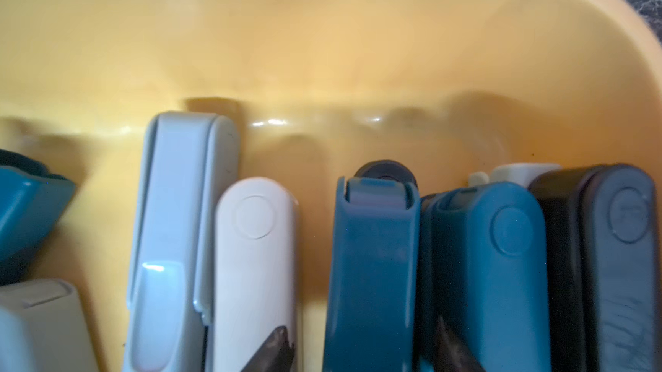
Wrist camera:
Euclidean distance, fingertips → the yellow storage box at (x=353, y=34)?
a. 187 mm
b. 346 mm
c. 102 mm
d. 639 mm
c.
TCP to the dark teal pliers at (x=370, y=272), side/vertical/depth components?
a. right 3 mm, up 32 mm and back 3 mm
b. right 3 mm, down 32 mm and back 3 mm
a.
